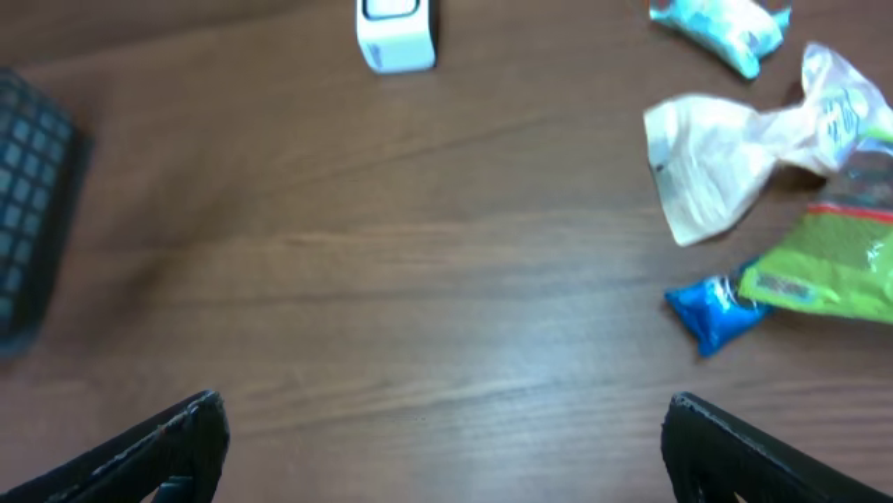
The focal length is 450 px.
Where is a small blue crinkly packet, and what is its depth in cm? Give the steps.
Location: (715, 310)
Opposite edges: (703, 280), (737, 335)
Size in pixels = sqrt((737 - 703)^2 + (335 - 280)^2) = 65 px
True size ≈ 4.9 cm
Depth = focal length * true size / size in pixels = 450 * 4.9 / 65 = 33.9 cm
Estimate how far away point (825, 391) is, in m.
0.348
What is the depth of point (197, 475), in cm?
8.5
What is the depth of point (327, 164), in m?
0.550
